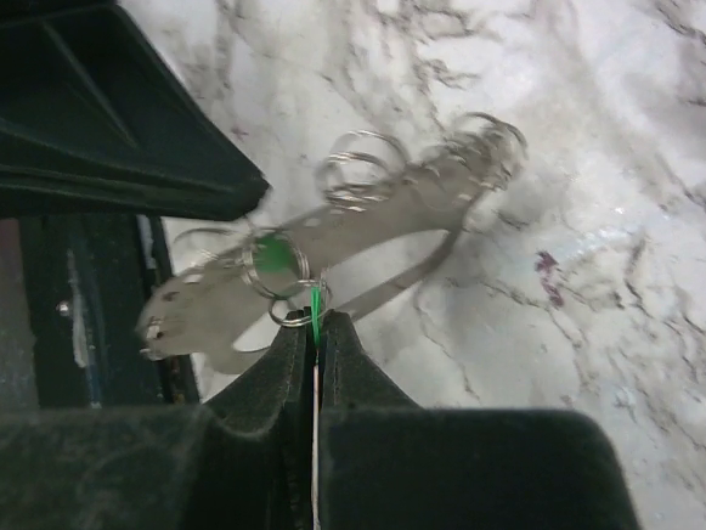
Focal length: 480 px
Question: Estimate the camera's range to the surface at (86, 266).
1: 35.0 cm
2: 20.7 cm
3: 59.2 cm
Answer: 1: 35.0 cm

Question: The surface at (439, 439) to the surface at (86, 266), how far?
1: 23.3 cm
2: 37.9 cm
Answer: 2: 37.9 cm

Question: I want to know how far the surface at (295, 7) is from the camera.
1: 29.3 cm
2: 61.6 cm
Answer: 1: 29.3 cm

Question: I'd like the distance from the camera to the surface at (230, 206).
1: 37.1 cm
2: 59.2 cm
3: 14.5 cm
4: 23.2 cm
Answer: 3: 14.5 cm

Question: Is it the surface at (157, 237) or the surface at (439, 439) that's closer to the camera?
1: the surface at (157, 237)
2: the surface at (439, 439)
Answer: 2: the surface at (439, 439)

